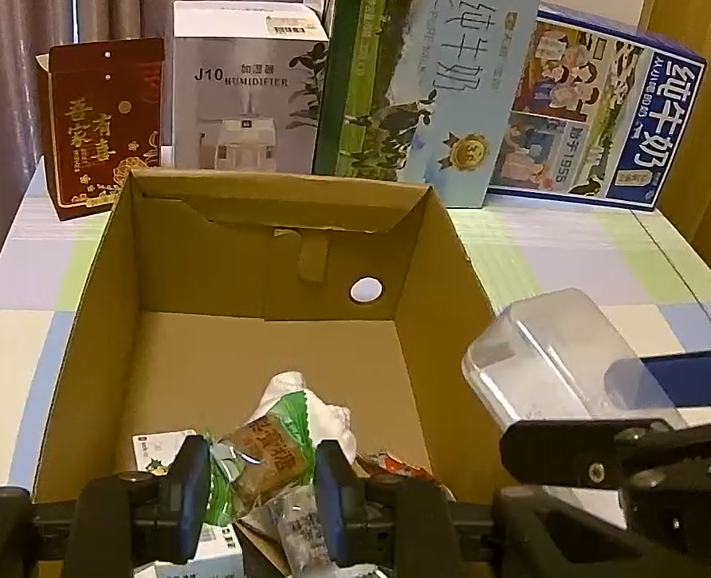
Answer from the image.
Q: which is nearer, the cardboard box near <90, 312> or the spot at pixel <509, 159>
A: That would be the cardboard box near <90, 312>.
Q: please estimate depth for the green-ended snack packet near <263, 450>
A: Depth: 0.146 metres.
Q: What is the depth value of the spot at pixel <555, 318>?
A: Roughly 0.184 metres from the viewpoint.
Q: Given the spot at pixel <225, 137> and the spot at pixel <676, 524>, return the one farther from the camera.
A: My answer is the spot at pixel <225, 137>.
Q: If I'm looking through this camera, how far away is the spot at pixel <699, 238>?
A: 0.999 metres or so.
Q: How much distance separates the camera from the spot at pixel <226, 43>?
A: Approximately 0.463 metres.
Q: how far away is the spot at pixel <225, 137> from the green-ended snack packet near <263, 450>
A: 0.428 metres or so.
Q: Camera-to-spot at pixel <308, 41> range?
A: Roughly 0.482 metres.
